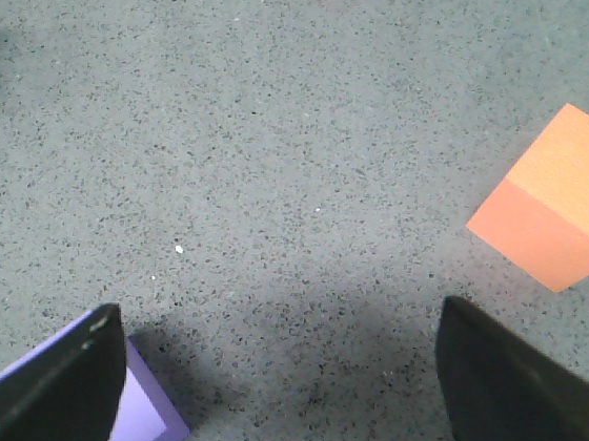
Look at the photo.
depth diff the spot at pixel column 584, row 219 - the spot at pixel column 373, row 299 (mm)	-45
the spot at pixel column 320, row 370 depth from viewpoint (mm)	273
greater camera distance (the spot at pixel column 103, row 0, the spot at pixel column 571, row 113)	spot at pixel column 103, row 0
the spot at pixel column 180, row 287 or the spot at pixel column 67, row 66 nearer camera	spot at pixel column 180, row 287
